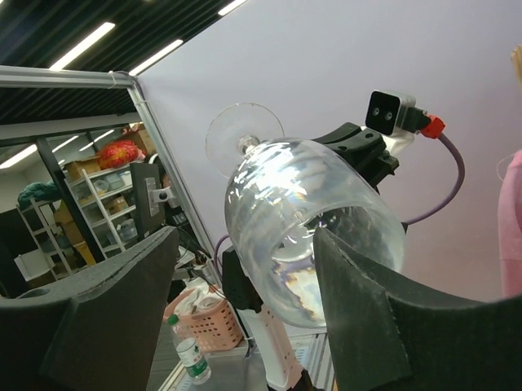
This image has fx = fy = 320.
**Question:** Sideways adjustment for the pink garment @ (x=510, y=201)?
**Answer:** 0.345 m right

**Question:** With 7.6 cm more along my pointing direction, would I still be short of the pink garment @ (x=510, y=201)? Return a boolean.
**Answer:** true

